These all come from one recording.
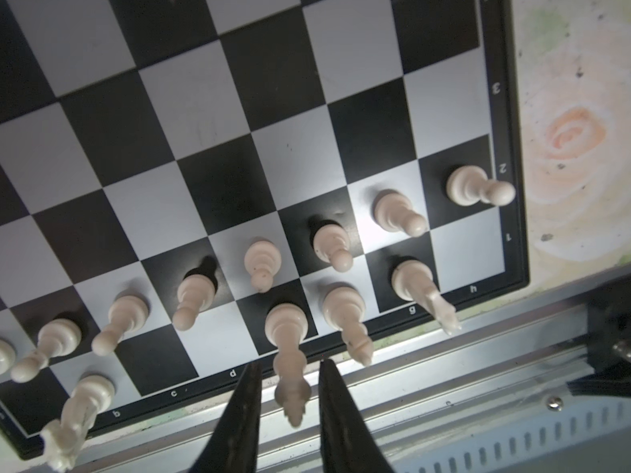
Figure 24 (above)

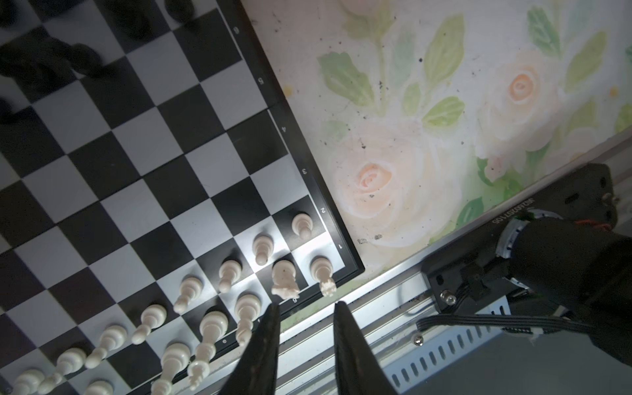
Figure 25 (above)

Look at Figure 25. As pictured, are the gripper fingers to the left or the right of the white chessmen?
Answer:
right
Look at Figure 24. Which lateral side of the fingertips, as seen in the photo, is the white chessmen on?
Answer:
right
